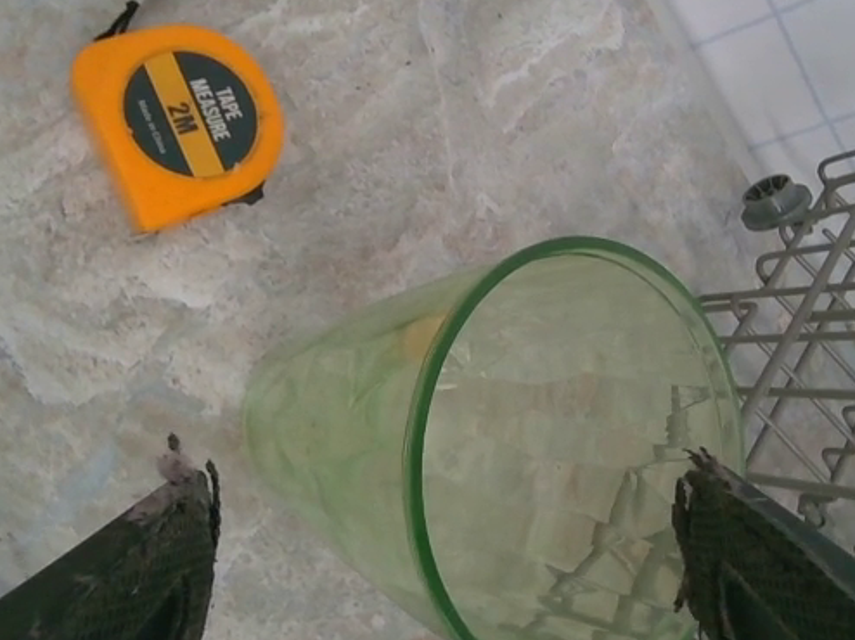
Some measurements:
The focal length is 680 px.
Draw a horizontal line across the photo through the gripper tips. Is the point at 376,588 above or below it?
below

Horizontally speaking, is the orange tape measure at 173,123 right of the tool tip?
no

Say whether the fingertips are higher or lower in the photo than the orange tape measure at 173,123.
lower

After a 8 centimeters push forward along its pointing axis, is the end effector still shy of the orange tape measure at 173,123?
yes

